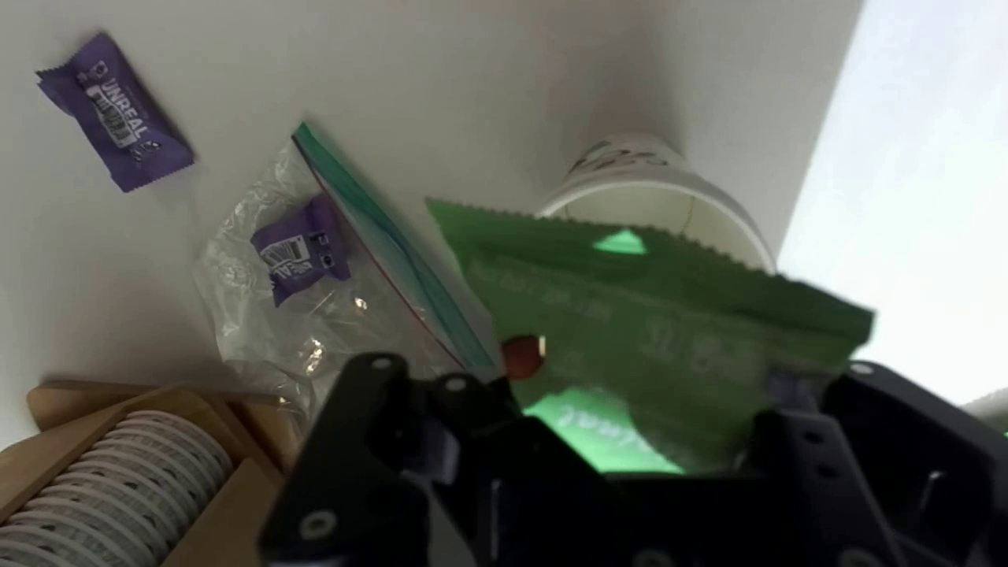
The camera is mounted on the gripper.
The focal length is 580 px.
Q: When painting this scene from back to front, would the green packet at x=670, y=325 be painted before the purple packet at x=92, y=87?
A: No.
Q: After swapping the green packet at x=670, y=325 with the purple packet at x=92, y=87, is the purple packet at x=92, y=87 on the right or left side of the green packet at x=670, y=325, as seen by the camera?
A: Right.
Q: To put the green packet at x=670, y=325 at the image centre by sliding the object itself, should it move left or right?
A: Left.
